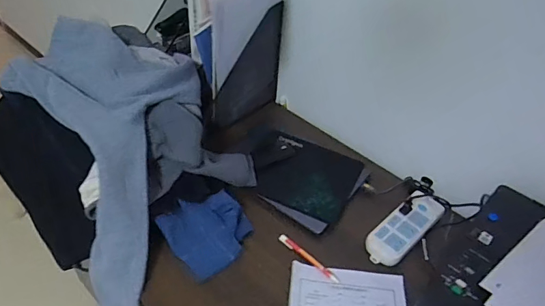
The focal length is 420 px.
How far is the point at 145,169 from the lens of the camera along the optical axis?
0.784m

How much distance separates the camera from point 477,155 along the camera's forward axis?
82.5 centimetres

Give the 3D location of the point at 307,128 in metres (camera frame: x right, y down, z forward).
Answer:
(0.089, -0.061, 1.059)

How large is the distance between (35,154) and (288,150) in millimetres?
522

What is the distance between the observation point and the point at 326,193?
34.98 inches

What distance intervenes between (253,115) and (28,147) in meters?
0.521

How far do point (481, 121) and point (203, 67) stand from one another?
602mm

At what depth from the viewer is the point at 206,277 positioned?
2.504 feet

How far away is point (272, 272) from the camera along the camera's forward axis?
0.772 metres

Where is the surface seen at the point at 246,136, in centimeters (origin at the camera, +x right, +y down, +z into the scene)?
(-6.3, -3.9, 100.9)

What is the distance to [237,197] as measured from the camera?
866mm

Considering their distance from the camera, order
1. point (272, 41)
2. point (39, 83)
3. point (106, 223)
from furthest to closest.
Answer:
point (272, 41) → point (39, 83) → point (106, 223)

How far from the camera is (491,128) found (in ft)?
2.508

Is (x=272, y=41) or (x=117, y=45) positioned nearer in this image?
(x=117, y=45)

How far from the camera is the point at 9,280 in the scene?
4.816 ft

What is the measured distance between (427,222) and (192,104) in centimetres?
55.3

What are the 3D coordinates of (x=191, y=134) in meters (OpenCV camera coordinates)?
(-0.159, -0.037, 0.827)

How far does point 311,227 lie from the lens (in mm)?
832

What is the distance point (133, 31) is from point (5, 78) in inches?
11.81

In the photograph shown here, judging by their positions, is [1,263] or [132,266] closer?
[132,266]

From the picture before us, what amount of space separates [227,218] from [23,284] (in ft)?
3.500

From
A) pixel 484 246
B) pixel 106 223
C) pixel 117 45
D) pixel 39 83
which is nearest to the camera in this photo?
pixel 484 246

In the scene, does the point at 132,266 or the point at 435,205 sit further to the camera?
the point at 435,205
